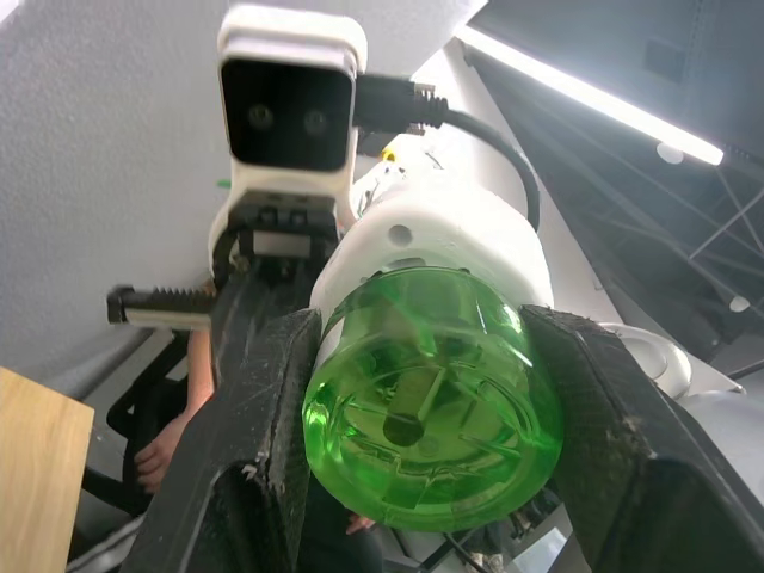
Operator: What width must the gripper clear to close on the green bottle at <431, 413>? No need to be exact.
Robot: About 4 cm.
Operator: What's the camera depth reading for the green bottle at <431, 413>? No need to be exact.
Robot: About 8 cm.
